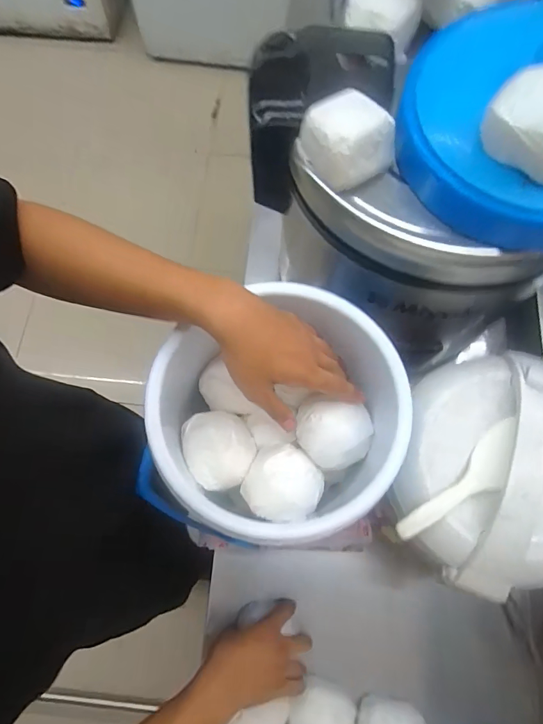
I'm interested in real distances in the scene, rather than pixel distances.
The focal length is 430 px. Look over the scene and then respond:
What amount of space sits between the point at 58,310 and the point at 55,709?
1.154 metres

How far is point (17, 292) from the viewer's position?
0.954 m

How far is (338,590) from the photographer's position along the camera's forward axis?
60.1 cm

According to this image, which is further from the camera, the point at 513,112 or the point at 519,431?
the point at 519,431

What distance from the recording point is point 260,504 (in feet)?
1.436

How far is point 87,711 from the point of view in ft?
3.738

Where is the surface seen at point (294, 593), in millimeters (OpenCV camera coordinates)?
(33, 347, 599)

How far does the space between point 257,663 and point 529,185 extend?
0.560 m

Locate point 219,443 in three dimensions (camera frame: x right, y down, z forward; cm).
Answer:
(-5.8, 9.2, 45.4)

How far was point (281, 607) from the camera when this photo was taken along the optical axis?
21.27 inches

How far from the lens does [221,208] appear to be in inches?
91.53

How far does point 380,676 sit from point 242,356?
1.666 ft

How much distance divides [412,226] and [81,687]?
1.520 metres

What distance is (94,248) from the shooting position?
0.387 meters

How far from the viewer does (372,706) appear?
0.525 meters

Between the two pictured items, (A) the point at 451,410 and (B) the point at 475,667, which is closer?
(A) the point at 451,410

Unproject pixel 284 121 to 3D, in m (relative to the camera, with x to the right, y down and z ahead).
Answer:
(0.012, -0.240, 0.459)

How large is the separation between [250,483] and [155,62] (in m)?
2.501

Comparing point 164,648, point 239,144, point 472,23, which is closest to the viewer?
point 472,23

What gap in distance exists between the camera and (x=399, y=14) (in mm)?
473

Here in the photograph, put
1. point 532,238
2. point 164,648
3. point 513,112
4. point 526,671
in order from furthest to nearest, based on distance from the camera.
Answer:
point 164,648 > point 526,671 > point 532,238 > point 513,112

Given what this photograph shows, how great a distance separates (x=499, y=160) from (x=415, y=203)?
0.259ft

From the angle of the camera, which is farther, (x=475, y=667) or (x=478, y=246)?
(x=475, y=667)
